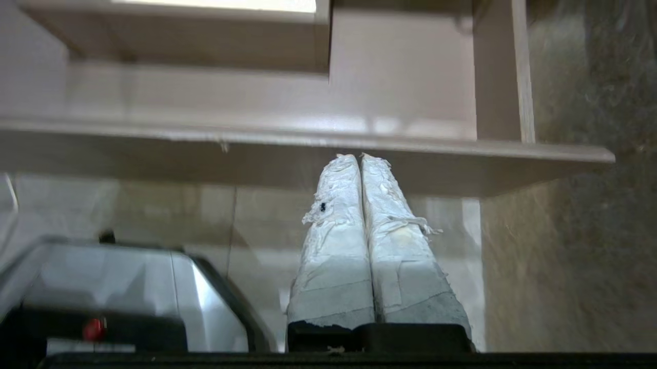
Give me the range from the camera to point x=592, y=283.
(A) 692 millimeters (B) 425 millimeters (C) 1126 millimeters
(B)
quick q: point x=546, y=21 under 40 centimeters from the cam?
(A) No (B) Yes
(A)
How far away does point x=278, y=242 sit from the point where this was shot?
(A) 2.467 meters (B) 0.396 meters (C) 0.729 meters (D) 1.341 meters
(C)
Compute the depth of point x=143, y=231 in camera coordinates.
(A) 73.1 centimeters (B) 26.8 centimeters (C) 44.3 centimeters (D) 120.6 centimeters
(A)
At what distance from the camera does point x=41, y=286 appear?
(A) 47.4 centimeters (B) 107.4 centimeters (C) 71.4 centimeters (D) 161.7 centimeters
(A)
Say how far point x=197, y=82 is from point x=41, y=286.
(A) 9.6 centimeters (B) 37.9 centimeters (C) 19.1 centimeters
(B)
